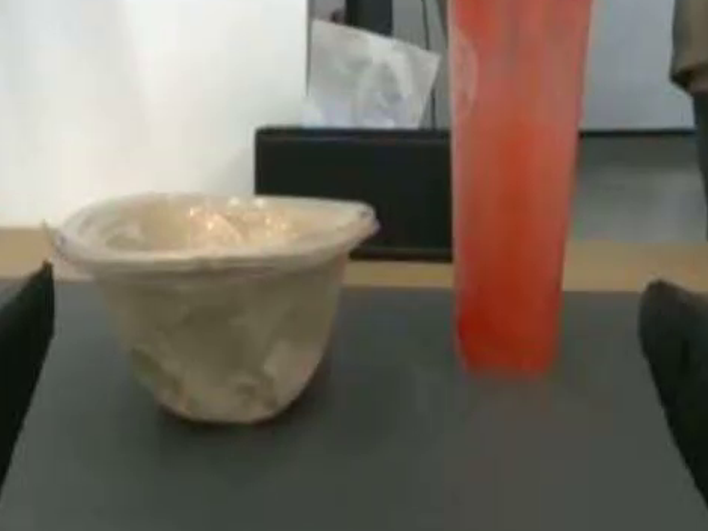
How far away from the viewer does the cup located at (518, 122) sit, in inches?
Answer:
15.3 inches.
Which would the camera see as farther away: the surface at (396, 367) or the surface at (299, 386)?
Answer:
The surface at (396, 367).
How far into the scene is the beige bowl located at (218, 303), counting from the camera, in inches?
Answer:
11.6 inches.
The surface at (210, 338) from the surface at (323, 474), distance, in inches?
Answer:
2.5 inches.
